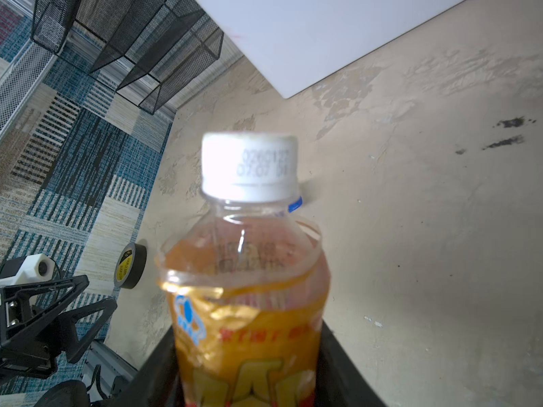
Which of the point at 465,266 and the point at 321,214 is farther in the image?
the point at 321,214

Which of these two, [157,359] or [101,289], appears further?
[101,289]

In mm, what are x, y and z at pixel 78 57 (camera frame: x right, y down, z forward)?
(-576, -409, 621)

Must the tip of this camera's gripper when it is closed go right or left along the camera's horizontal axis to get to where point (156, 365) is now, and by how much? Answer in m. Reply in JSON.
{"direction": "left", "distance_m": 0.019}

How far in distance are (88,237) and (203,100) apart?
1.630 ft

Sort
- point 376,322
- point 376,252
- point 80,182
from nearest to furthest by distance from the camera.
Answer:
point 376,322 → point 376,252 → point 80,182

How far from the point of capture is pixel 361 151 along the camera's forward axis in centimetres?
29.6

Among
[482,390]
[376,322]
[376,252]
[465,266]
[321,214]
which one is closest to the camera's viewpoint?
[482,390]

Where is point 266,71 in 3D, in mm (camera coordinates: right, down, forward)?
(-10, -201, 371)

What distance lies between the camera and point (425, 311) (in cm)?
20.8

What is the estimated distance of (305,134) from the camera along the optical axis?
0.363 meters

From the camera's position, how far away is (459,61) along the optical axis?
265 millimetres

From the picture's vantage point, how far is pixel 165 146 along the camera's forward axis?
74.0 cm

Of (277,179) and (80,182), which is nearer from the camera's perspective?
(277,179)

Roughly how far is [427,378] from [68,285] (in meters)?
0.362

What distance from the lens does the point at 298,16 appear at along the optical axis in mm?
294

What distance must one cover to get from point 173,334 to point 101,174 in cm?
75.7

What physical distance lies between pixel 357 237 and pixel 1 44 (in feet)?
2.921

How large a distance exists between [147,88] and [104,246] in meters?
0.500

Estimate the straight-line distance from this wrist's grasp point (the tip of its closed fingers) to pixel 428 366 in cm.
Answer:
18.1

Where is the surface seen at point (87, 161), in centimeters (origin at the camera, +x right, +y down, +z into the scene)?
(-53.5, -11.3, 61.1)

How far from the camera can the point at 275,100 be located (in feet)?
1.459

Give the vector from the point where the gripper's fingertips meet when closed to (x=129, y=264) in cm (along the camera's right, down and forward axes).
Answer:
(-34.9, 9.5, 45.0)

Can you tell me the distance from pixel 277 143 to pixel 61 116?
802 mm

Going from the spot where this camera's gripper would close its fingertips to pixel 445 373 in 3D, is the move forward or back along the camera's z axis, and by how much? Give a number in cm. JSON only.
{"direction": "forward", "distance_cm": 9.4}

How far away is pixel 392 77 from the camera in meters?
0.306

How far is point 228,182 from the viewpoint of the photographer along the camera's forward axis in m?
0.062
